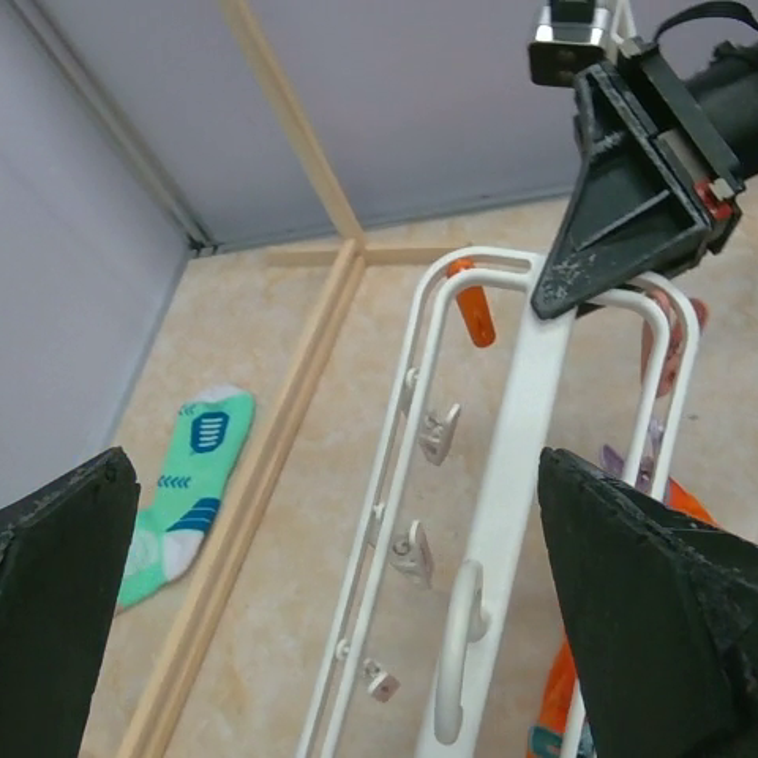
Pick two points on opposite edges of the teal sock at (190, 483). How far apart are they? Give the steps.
Actual size ≈ 24.0 cm
Edge pixels: (144, 601), (229, 385)
Size in the image = sqrt((229 - 144)^2 + (601 - 385)^2) = 232 px
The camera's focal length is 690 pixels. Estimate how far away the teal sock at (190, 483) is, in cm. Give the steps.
Distance from the camera = focal length * actual size / size in the image = 690 * 24.0 / 232 = 71.4 cm
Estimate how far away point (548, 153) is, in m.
0.80
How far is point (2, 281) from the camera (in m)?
0.73
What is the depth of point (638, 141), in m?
0.31
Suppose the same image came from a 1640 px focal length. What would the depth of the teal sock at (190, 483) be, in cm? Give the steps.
Distance from the camera = focal length * actual size / size in the image = 1640 * 24.0 / 232 = 169.7 cm
